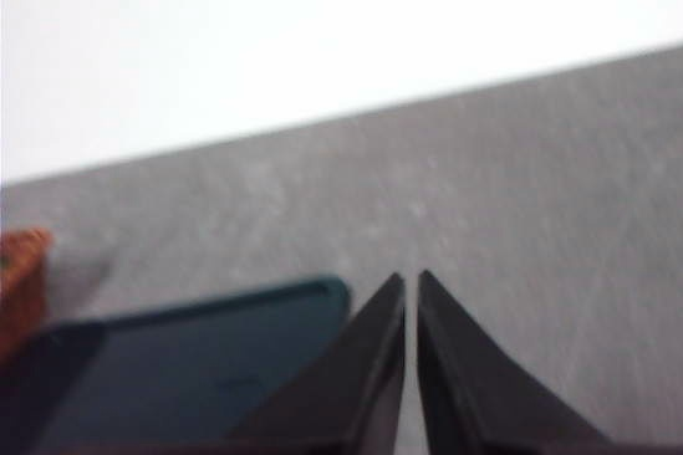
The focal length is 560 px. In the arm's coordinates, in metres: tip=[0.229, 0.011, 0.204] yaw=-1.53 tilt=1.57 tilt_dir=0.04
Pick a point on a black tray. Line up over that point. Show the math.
Black tray: pixel (188, 369)
Spot straight below the gripper: below the picture
Offset right in the picture: about -0.198 m
Offset up in the picture: about 0.201 m
Picture right, in the arm's axes = (cos(yaw), sin(yaw)) = (cos(-1.53), sin(-1.53)) = (0.041, -0.999)
Picture up, in the arm's axes = (-sin(yaw), cos(yaw)) = (0.999, 0.041)
Move = offset right * picture right + offset up * picture up = -0.198 * (0.041, -0.999) + 0.201 * (0.999, 0.041) = (0.193, 0.206) m
New position = tip + move = (0.229, 0.011) + (0.193, 0.206) = (0.422, 0.217) m
Length of the move = sqrt(0.193^2 + 0.206^2) = 0.282 m
Lined up before moving (within 0.02 m)? 0.282 >= 0.02, so no
